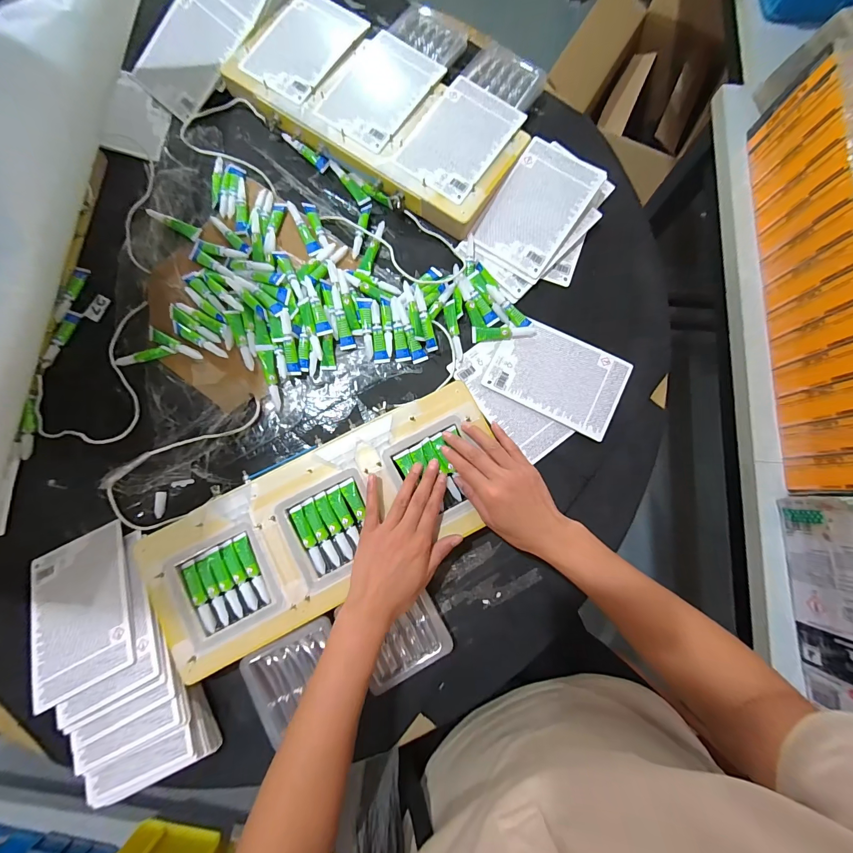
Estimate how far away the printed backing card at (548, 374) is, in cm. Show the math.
Edges: (496, 348), (618, 404)
Actual size ~ 17.6 cm
Size in the image = sqrt((618 - 496)**2 + (404 - 348)**2) = 134 px
Focal length ~ 370 px
Distance = focal length * actual size / size in the image = 370 * 17.6 / 134 = 48.6 cm
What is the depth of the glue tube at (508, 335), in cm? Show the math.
Edges: (473, 335), (536, 330)
Actual size ~ 8.6 cm
Size in the image = sqrt((536 - 473)**2 + (335 - 330)**2) = 63 px
Distance = focal length * actual size / size in the image = 370 * 8.6 / 63 = 50.5 cm
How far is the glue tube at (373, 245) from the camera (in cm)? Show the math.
Edges: (381, 221), (364, 272)
Actual size ~ 7.5 cm
Size in the image = sqrt((381 - 364)**2 + (272 - 221)**2) = 54 px
Distance = focal length * actual size / size in the image = 370 * 7.5 / 54 = 51.4 cm
